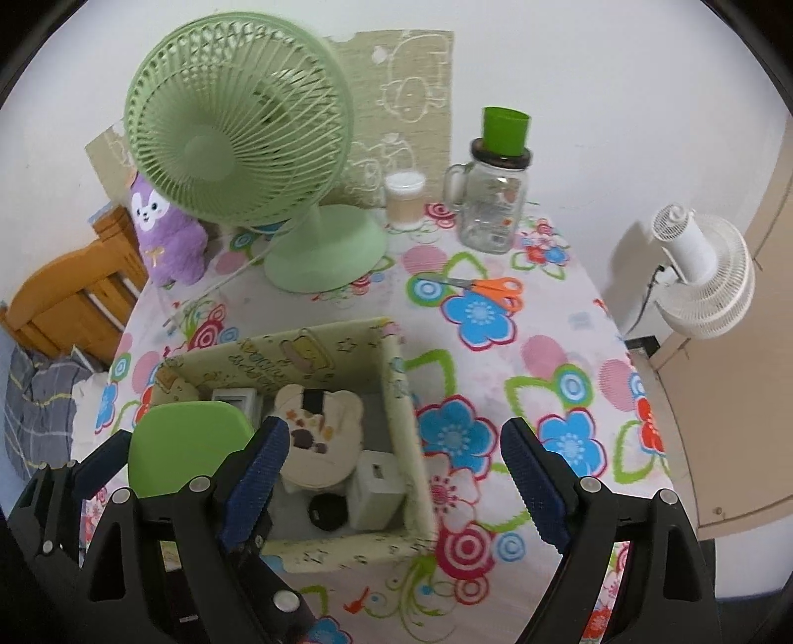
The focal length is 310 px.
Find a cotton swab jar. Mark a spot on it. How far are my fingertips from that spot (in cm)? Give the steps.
Where the fingertips would meet: at (396, 423), depth ≈ 12.9 cm
Cotton swab jar: at (405, 198), depth ≈ 37.0 cm
Ahead = object depth - fingertip depth = 37.0 - 12.9 = 24.1 cm
Right of the fingertips ≈ 1.4 cm
Down from the fingertips ≈ -22.0 cm
Distance = √(ahead² + right² + down²) = √(24.1² + 1.4² + (-22.0)²) = 32.7 cm
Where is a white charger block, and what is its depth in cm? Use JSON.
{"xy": [377, 491], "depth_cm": 17.3}
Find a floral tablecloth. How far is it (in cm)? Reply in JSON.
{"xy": [496, 397], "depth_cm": 27.2}
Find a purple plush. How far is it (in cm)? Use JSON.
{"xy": [166, 233], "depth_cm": 32.5}
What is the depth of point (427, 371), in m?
0.291
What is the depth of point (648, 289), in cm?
45.9
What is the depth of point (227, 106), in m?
0.135
